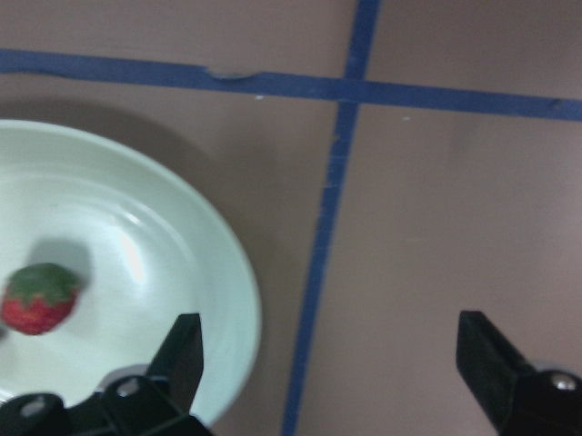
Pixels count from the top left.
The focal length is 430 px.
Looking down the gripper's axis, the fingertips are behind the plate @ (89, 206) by 3.5cm.
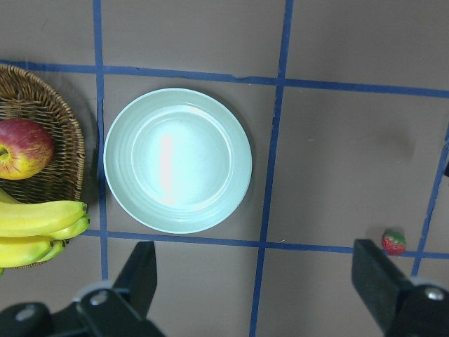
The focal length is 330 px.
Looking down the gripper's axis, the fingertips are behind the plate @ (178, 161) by 29.6cm.
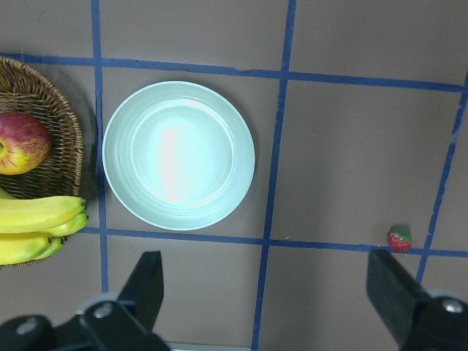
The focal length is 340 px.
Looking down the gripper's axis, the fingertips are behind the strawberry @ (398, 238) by 30.4cm.
